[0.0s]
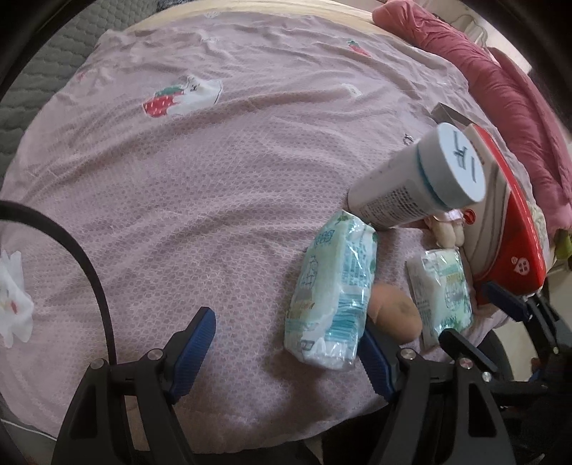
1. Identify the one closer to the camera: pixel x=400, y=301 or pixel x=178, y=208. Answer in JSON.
{"answer": "pixel x=400, y=301"}
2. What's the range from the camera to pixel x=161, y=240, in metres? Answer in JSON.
{"answer_m": 0.130}
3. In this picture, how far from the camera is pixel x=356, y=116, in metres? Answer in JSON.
{"answer_m": 0.211}
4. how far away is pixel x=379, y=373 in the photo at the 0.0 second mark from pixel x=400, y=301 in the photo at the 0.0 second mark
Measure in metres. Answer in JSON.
{"answer_m": 0.056}
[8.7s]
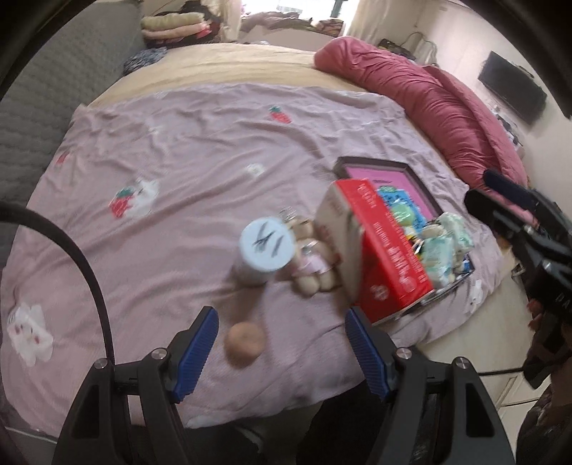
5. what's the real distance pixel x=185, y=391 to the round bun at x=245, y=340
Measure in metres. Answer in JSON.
{"answer_m": 0.139}
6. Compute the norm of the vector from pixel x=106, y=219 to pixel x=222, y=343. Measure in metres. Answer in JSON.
{"answer_m": 0.262}
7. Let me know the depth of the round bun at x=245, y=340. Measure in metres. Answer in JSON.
{"answer_m": 0.199}
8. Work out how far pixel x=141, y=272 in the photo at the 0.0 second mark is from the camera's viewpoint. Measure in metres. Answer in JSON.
{"answer_m": 0.122}
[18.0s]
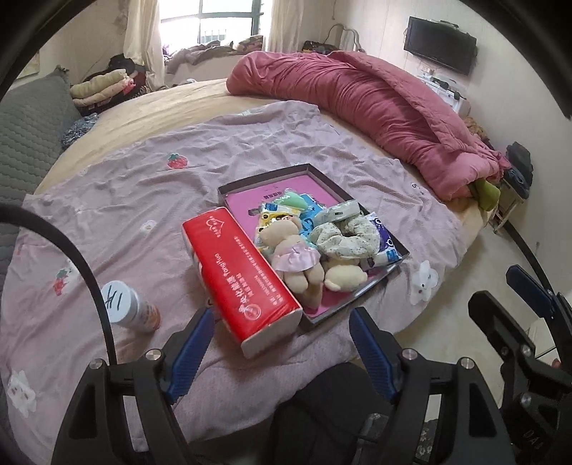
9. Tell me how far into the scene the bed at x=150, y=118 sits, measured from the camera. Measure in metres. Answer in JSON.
{"answer_m": 0.752}
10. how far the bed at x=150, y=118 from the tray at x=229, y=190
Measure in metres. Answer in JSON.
{"answer_m": 0.790}
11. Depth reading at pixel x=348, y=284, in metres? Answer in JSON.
{"answer_m": 0.285}
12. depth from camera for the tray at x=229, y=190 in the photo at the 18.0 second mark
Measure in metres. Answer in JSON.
{"answer_m": 0.414}
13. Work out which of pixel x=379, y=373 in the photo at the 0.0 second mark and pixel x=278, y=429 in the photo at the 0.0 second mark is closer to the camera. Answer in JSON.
{"answer": "pixel x=379, y=373 in the photo at the 0.0 second mark"}
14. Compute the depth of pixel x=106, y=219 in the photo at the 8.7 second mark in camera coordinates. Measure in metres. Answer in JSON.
{"answer_m": 0.260}
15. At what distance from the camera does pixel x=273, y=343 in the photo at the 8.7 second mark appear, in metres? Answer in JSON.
{"answer_m": 0.234}
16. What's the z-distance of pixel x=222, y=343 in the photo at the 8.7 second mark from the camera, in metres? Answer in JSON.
{"answer_m": 0.224}
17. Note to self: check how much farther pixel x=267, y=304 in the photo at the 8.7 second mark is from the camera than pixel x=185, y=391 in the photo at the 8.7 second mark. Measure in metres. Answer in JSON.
{"answer_m": 0.194}
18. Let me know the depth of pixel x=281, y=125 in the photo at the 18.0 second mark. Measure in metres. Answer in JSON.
{"answer_m": 0.675}
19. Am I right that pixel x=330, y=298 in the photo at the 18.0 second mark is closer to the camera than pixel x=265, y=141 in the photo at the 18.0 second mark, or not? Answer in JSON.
{"answer": true}
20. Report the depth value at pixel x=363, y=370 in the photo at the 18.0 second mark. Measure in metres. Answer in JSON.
{"answer_m": 0.287}
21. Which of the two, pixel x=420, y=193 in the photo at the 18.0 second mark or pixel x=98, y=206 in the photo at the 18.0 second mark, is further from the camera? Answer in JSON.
{"answer": "pixel x=420, y=193 in the photo at the 18.0 second mark"}
